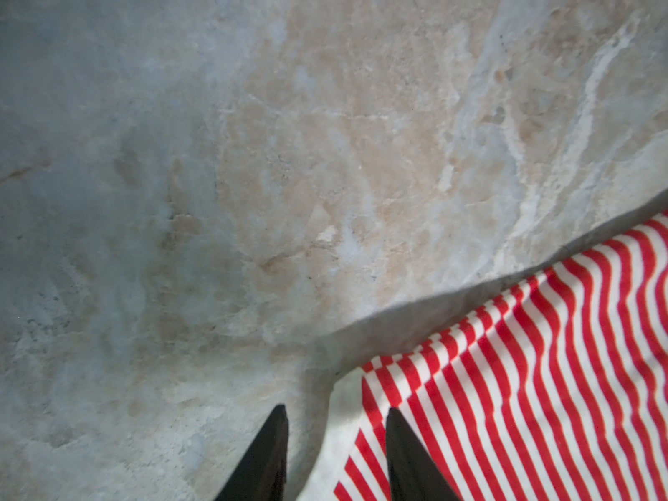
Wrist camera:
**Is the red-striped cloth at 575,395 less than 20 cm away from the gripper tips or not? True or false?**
true

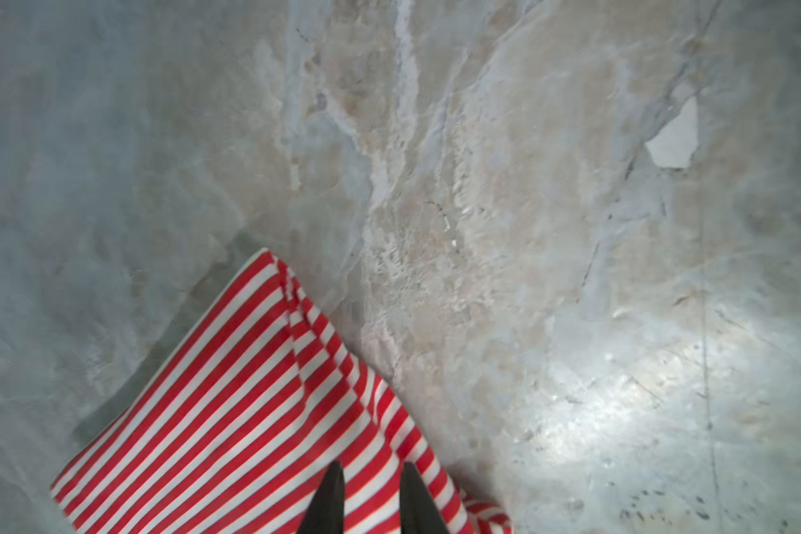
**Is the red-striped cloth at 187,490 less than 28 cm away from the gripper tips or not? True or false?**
true

